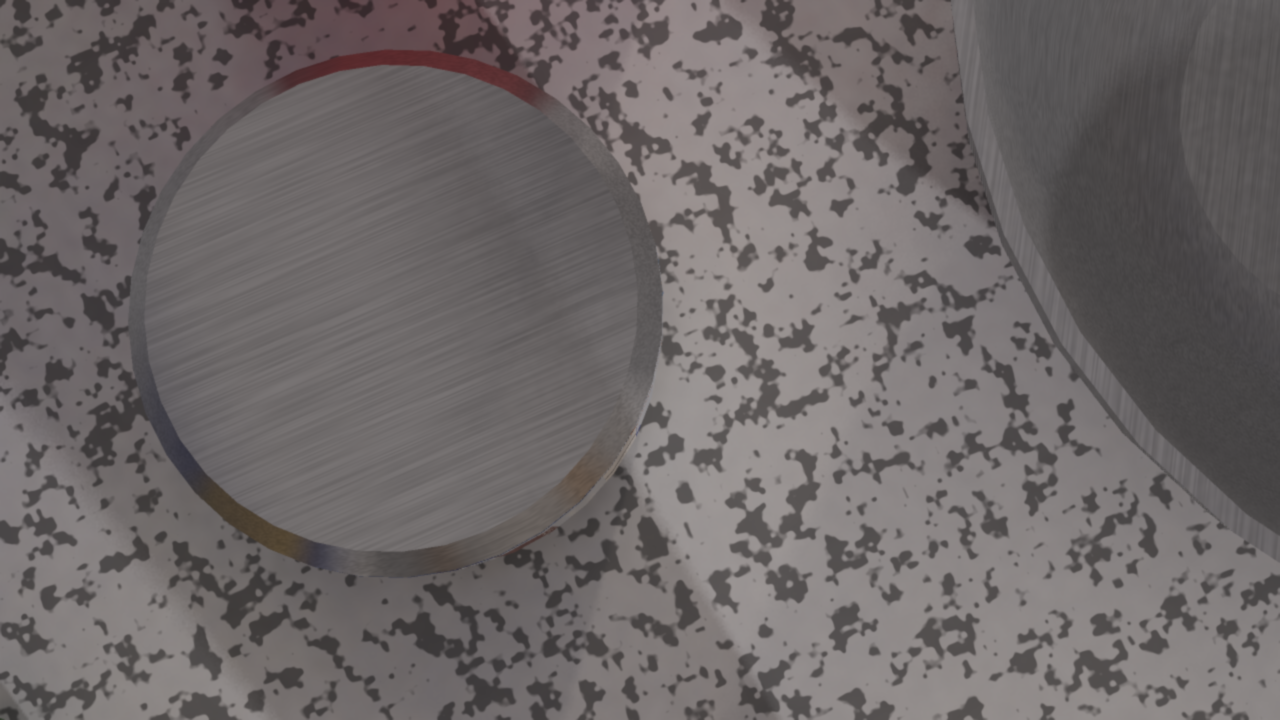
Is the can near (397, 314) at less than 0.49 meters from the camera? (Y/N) Y
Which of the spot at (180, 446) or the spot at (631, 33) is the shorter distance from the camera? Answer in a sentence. Out of the spot at (180, 446) and the spot at (631, 33), closest to the camera is the spot at (180, 446).
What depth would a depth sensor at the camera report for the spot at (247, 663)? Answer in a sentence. The camera sees the spot at (247, 663) at a depth of 0.239 meters.
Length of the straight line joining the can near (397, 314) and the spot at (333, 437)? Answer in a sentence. As the crow flies, the can near (397, 314) to the spot at (333, 437) is 0.021 meters.
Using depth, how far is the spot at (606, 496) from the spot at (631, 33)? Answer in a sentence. The spot at (606, 496) and the spot at (631, 33) sit about 0.086 meters from each other.
